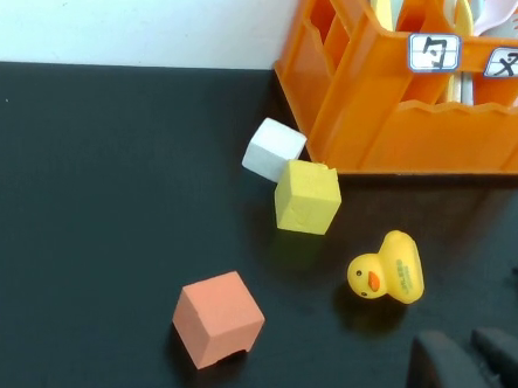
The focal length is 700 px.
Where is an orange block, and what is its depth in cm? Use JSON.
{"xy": [218, 319], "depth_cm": 41.2}
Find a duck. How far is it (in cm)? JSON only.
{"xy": [388, 270], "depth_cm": 48.0}
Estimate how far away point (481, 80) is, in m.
0.546
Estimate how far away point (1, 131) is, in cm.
54.3
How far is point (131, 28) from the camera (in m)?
0.607
